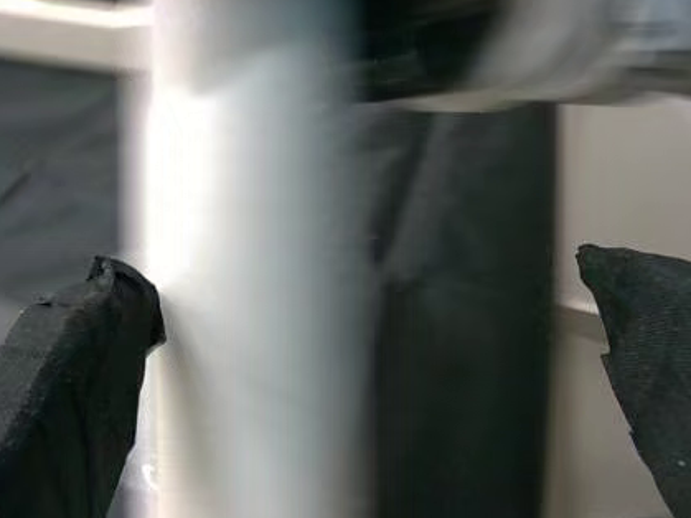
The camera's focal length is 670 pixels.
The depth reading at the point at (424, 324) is 30.7 cm.
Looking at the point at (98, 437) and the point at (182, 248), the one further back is the point at (182, 248).
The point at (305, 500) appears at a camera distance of 10.6 cm.
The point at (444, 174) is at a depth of 38.8 cm.
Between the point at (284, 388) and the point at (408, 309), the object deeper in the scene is the point at (408, 309).
